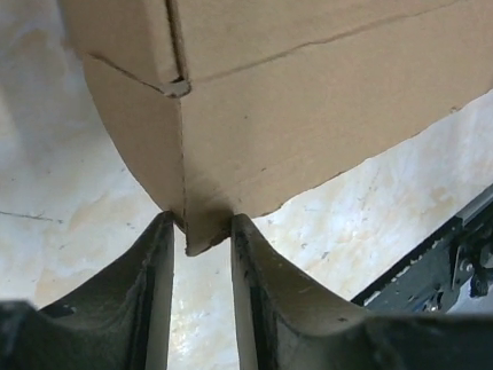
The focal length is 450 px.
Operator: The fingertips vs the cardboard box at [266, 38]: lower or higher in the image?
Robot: Lower.
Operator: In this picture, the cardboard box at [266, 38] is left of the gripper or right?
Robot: Right.
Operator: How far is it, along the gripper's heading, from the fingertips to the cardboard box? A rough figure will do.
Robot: 2 cm.
